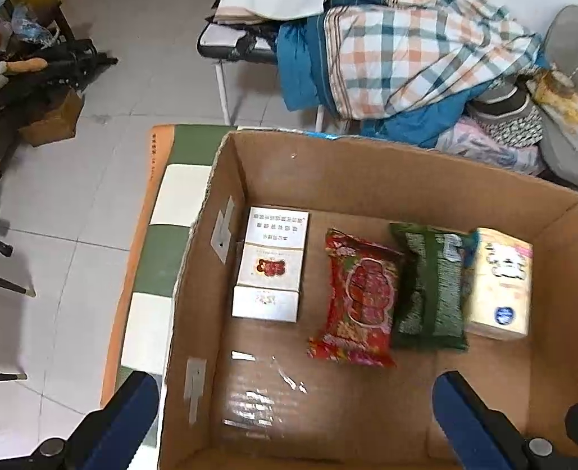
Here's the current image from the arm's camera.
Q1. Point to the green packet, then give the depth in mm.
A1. 431,288, 266 mm

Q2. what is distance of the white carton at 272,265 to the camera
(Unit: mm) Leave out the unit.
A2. 308

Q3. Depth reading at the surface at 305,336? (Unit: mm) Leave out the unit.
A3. 297

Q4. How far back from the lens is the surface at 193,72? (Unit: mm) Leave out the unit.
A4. 1432

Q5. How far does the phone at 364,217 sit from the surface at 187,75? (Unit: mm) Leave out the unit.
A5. Not in frame.

